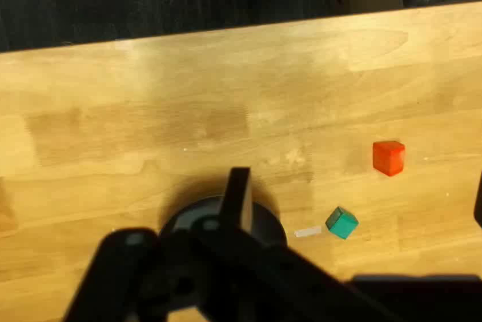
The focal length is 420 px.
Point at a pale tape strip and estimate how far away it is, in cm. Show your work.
Position in the image: (308, 231)
Edges: (294, 234), (322, 229)
Apparent size = sqrt((322 - 294)^2 + (234 - 229)^2) = 28 px
True size: about 4.2 cm
Depth = focal length * true size / apparent size = 420 * 4.2 / 28 = 63.0 cm
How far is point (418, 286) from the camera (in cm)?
9.5
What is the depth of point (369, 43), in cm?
55.1
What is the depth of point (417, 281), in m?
0.09
